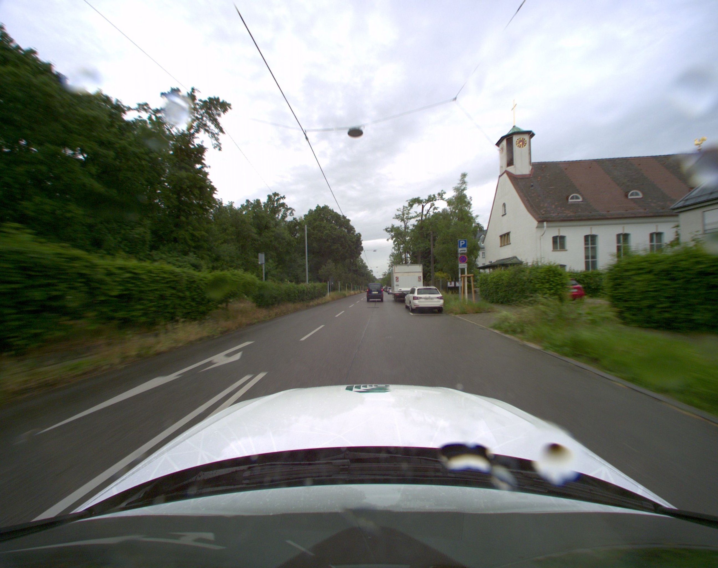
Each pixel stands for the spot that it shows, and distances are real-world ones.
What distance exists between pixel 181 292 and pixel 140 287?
4.61ft

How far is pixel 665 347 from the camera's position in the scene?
14.4 feet

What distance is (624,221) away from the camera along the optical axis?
75.0 feet

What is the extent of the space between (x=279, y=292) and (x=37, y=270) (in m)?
11.3

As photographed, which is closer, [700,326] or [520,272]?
[700,326]

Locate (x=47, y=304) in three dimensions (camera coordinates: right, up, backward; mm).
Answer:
(-5711, -384, -4852)

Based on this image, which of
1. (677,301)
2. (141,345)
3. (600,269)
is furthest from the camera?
(600,269)

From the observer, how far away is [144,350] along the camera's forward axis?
6.49 meters

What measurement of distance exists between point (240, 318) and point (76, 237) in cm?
1028

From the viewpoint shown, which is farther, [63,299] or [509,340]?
[509,340]

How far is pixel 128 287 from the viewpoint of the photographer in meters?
6.36

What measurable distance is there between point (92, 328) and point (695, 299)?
13995 millimetres

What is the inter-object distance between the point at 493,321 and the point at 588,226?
21.4m

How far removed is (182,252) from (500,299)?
2155 centimetres

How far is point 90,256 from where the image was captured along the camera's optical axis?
19.1 feet

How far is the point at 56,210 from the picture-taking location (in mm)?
10778

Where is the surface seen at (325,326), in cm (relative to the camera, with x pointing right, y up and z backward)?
(-147, -164, -1021)

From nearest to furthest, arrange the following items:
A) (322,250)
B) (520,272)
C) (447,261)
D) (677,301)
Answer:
(677,301) → (520,272) → (447,261) → (322,250)

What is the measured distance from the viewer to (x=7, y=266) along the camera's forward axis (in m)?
4.31

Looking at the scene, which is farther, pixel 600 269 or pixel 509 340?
pixel 600 269

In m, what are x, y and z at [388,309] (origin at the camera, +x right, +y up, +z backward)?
(1.57, -1.71, -17.28)

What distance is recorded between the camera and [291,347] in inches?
265

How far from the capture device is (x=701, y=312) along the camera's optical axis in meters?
6.55
